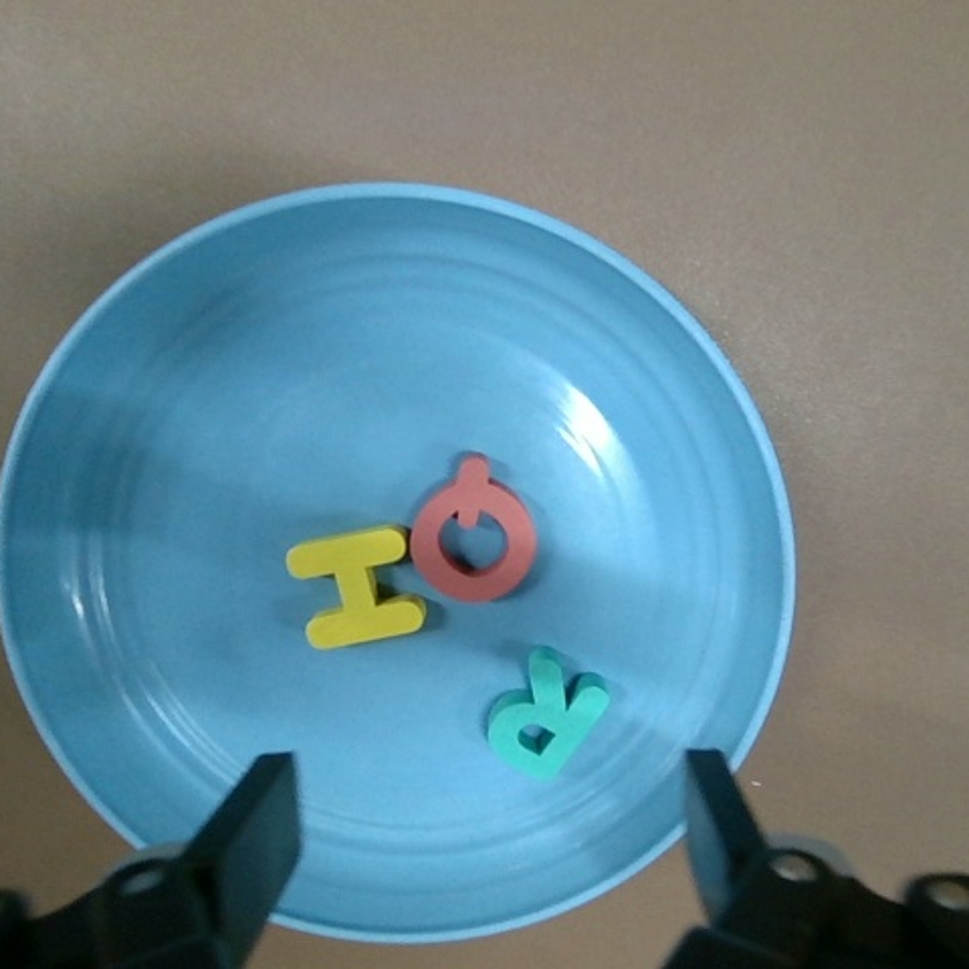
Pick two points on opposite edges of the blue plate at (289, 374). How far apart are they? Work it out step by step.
Physical size ≈ 19.5 cm
Opposite edges: (44, 368), (748, 748)
Apparent size = √((748 − 44)² + (748 − 368)²) = 800 px
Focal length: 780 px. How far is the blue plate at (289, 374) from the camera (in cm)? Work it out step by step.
Distance = focal length × physical size ÷ apparent size = 780 × 19.5 ÷ 800 = 19.0 cm
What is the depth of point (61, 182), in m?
0.194
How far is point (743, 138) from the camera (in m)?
0.199
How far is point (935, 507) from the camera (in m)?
0.221
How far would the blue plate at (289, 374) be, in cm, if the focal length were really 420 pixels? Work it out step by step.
Distance = focal length × physical size ÷ apparent size = 420 × 19.5 ÷ 800 = 10.2 cm
